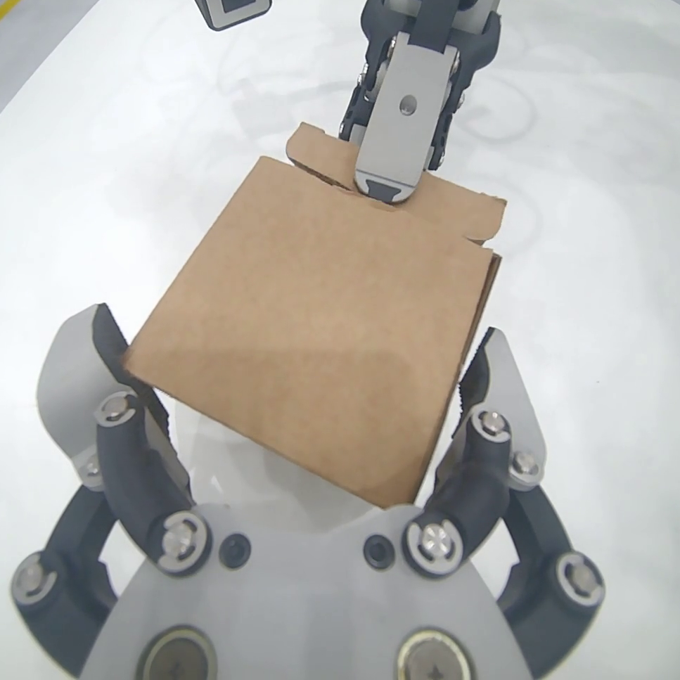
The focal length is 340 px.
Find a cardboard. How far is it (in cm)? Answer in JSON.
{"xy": [261, 325], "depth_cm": 9.6}
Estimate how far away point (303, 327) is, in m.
0.099
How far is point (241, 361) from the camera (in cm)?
9.2
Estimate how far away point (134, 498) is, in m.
0.065
